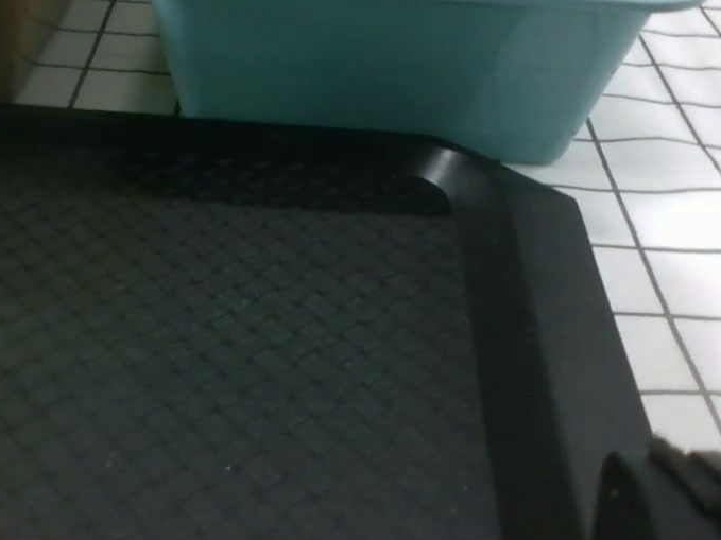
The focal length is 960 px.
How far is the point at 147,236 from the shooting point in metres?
0.36

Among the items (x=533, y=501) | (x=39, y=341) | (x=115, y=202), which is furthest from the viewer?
(x=115, y=202)

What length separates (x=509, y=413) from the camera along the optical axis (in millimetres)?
293

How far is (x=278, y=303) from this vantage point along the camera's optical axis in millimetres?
337

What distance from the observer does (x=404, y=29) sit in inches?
14.50

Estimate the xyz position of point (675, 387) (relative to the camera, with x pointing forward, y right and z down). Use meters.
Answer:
(0.323, 0.103, 0.039)

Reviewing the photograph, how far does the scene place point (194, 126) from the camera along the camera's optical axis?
1.340 ft

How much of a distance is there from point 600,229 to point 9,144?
0.812 feet

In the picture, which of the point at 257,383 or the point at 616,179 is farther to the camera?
the point at 616,179

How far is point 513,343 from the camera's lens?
306mm

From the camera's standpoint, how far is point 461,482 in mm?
281

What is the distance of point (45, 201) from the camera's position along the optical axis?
37.3cm

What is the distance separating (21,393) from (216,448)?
0.06 meters

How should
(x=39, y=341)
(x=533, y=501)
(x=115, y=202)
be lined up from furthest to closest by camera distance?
(x=115, y=202), (x=39, y=341), (x=533, y=501)

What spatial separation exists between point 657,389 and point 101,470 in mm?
179

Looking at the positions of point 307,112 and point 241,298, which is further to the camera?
point 307,112

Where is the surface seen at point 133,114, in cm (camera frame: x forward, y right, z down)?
(40.8, -9.7, -6.7)

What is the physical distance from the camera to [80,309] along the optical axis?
326mm

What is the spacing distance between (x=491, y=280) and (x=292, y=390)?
8.6 centimetres

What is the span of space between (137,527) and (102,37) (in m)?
0.32

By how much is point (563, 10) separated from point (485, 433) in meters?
0.16

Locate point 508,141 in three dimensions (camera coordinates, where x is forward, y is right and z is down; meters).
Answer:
(0.420, 0.064, -0.056)
